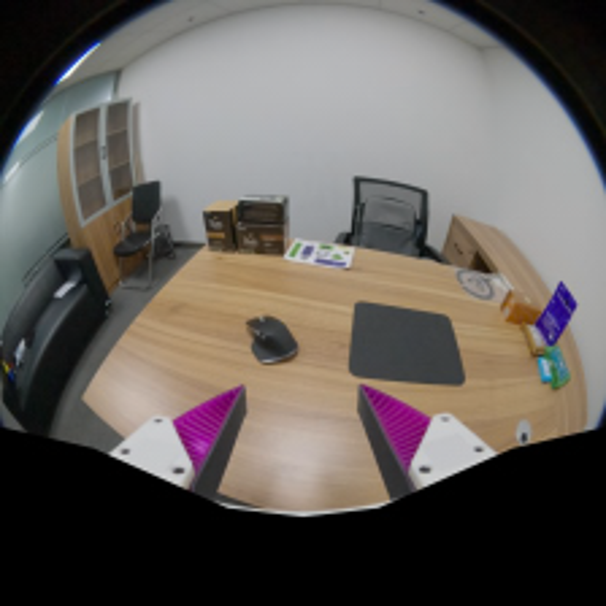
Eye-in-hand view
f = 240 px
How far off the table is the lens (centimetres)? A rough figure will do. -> Around 37cm.
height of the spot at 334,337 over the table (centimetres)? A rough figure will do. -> Around 0cm.
